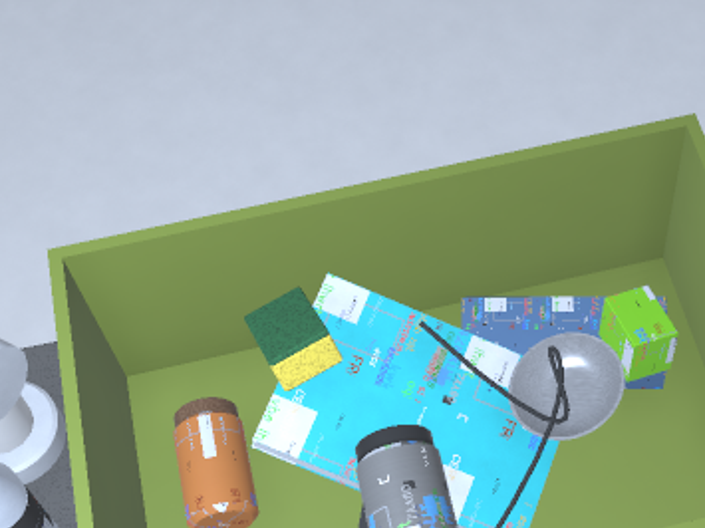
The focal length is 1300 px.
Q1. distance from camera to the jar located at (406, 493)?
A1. 3 feet

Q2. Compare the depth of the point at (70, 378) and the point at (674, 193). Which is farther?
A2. the point at (674, 193)

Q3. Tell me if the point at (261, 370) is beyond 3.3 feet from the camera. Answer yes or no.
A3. yes

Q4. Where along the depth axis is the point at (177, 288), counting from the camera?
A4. 4 feet

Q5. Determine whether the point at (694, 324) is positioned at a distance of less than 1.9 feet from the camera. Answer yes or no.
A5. no

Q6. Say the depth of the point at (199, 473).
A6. 4 feet

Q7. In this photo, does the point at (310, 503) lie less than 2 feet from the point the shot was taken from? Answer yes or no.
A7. no

